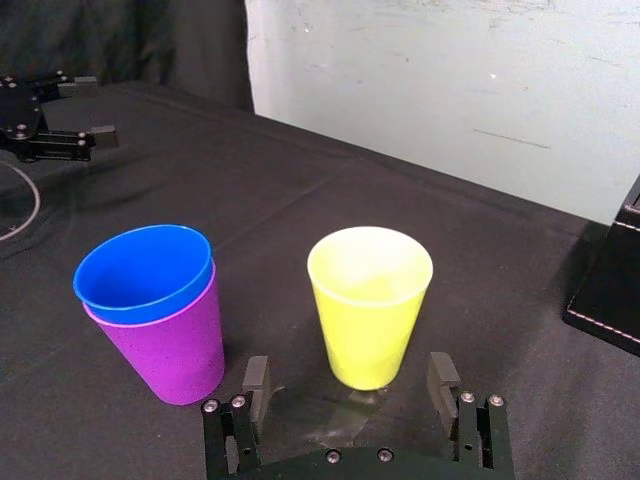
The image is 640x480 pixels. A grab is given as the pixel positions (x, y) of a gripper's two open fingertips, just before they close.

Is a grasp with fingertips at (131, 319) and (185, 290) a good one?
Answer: No

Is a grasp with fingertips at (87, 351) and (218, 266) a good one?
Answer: Yes

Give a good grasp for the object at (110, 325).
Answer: [[73, 340], [237, 276]]

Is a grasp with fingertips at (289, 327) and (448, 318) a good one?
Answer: Yes

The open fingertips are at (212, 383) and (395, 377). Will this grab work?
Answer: No

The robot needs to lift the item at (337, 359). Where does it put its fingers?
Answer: [[291, 295], [446, 307]]

